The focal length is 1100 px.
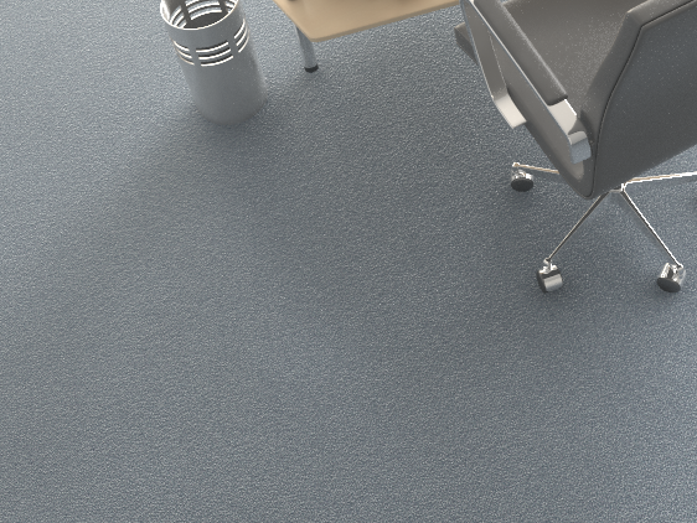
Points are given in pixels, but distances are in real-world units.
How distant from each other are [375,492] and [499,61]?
3.19ft

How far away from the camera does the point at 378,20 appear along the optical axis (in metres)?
2.83

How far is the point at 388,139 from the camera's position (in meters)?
2.97

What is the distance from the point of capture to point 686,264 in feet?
8.57

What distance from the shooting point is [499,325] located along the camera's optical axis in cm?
260

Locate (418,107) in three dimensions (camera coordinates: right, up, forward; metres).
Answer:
(0.19, 0.43, 3.02)

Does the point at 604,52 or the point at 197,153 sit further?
the point at 197,153

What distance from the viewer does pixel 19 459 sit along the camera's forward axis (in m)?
2.59

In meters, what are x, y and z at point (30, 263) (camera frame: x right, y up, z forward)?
(-0.83, 0.00, 2.91)

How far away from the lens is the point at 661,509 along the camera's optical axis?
230cm

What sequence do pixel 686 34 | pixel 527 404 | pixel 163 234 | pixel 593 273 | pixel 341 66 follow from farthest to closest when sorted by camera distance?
pixel 341 66
pixel 163 234
pixel 593 273
pixel 527 404
pixel 686 34

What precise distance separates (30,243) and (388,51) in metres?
1.13

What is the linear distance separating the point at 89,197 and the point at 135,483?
869 millimetres

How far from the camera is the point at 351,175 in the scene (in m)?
2.92

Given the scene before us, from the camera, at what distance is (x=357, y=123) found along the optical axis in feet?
9.90

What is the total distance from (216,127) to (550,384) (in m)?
1.21

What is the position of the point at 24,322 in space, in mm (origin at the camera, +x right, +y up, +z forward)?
(-818, -154, 2807)

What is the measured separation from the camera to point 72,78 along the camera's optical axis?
3.28m

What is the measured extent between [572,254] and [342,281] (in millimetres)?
568

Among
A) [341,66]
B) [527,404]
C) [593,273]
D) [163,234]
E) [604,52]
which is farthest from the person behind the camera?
[341,66]

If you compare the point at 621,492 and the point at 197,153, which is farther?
the point at 197,153

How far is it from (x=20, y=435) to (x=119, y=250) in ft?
1.77

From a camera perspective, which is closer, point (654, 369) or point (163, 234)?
point (654, 369)
